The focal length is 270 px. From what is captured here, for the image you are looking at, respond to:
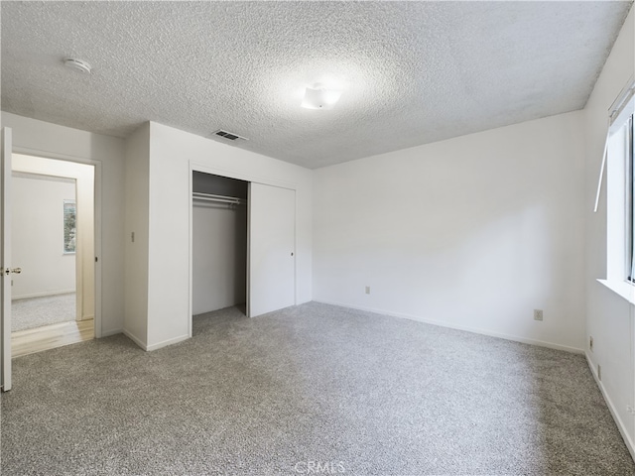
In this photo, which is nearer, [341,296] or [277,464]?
[277,464]

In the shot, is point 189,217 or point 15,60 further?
point 189,217

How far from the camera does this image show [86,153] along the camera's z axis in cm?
304

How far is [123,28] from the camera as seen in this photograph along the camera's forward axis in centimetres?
154

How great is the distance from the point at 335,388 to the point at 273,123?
2.57 meters

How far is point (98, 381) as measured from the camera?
83.9 inches

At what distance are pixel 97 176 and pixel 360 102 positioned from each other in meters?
3.05

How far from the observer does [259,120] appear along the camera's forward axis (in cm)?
280

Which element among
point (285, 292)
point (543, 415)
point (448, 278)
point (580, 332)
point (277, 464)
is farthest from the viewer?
point (285, 292)

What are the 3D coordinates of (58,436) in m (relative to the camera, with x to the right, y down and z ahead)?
(-1.48, 1.13, 1.54)

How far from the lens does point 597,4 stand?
4.61ft

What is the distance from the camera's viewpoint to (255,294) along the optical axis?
12.8 feet

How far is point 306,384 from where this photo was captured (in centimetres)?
210

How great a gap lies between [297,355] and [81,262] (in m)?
3.30

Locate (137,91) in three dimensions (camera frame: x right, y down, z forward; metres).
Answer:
(-1.48, -1.20, 2.22)

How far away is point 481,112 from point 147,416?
3.70 metres

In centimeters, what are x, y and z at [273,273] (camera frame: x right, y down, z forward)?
(-68, 54, 416)

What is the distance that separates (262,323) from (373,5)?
11.0ft

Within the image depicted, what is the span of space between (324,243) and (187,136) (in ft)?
8.45

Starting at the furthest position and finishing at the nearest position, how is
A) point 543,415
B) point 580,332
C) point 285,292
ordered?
point 285,292 → point 580,332 → point 543,415

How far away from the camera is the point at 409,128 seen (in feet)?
9.94

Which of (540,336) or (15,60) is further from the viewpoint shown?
(540,336)

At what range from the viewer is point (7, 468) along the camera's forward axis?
4.33 ft
